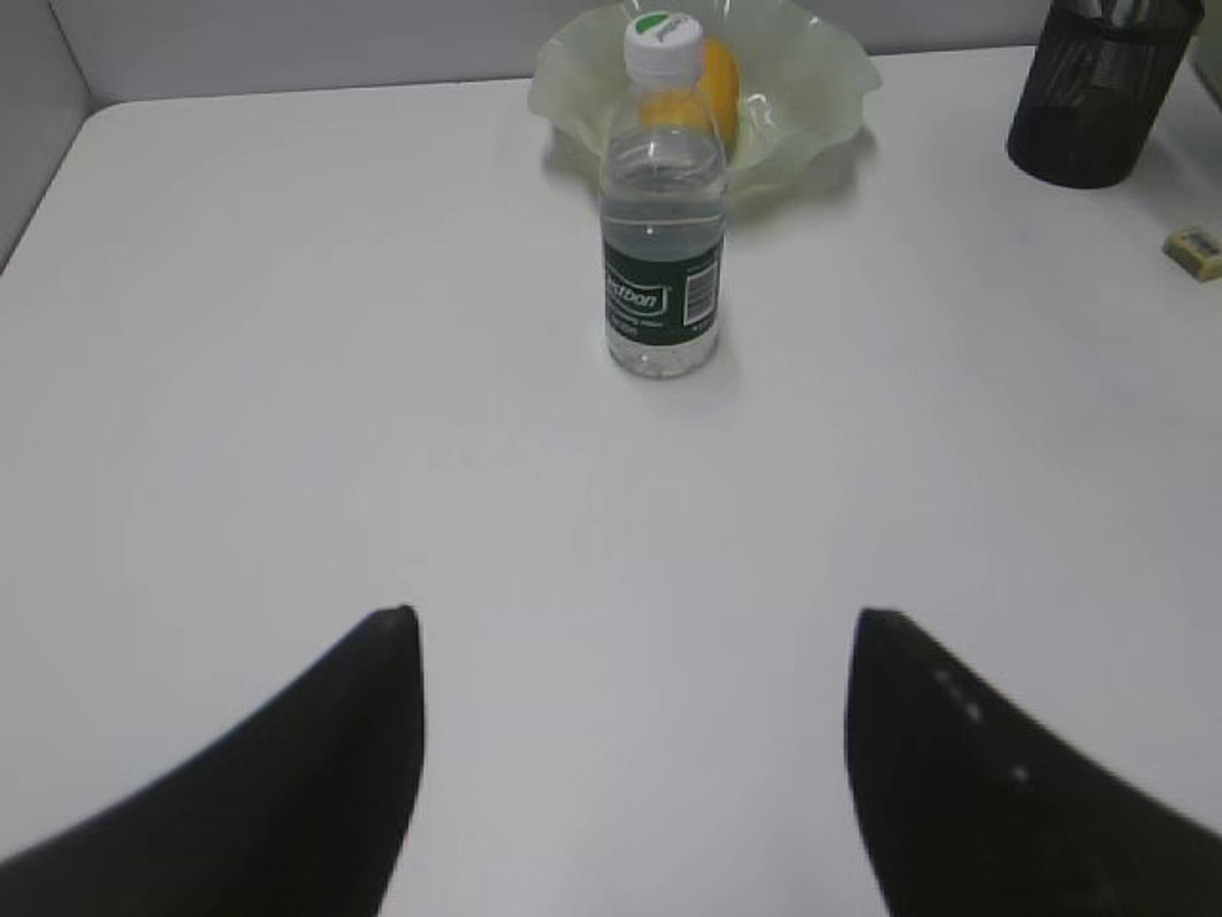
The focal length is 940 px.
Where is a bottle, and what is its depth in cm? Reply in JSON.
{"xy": [661, 230], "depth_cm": 41.7}
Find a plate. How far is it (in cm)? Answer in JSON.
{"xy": [810, 88], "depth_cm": 62.7}
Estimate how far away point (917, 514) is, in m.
0.42
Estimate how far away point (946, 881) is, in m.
0.09
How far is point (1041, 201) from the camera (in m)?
0.58
